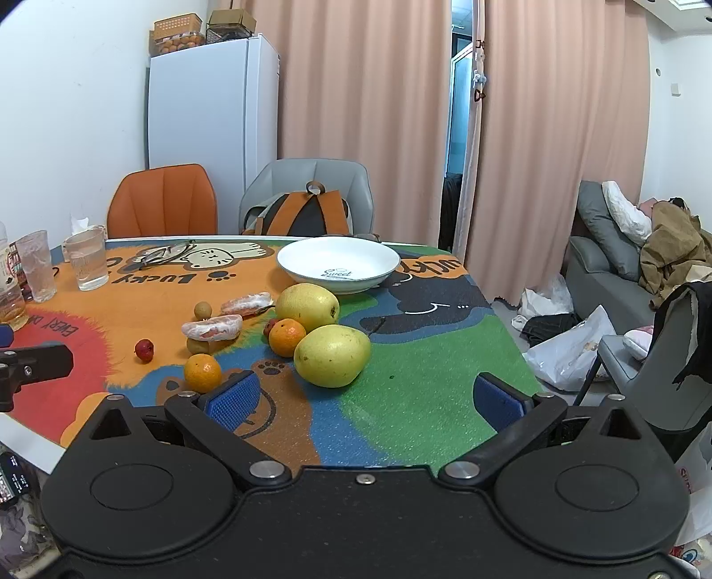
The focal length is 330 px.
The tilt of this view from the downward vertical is 64 degrees.
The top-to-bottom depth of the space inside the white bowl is 1.3 inches.
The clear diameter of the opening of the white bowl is 7.3 inches.
